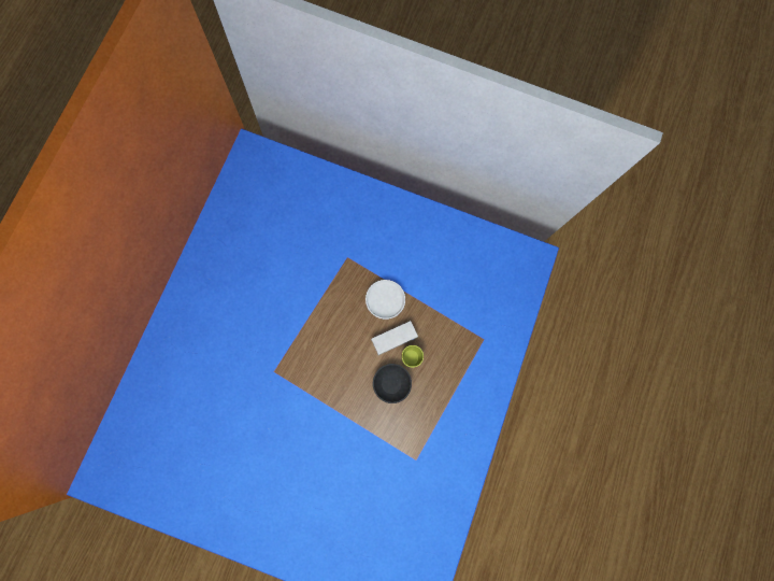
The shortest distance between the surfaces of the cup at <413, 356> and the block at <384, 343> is 0.5 inches.
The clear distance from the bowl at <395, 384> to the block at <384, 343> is 1.0 inches.
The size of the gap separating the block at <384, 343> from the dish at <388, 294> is 0.9 inches.
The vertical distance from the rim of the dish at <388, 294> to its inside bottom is 0.6 inches.
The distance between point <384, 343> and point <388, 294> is 4.5 inches.
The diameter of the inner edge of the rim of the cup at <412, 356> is 1.7 inches.
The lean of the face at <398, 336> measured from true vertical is 90°.
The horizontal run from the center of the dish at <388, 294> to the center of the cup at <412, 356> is 5.4 inches.
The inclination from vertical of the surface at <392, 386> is 89°.
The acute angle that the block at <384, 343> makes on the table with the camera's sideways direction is 25°.
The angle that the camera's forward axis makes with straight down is 12°.
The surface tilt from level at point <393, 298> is 0°.
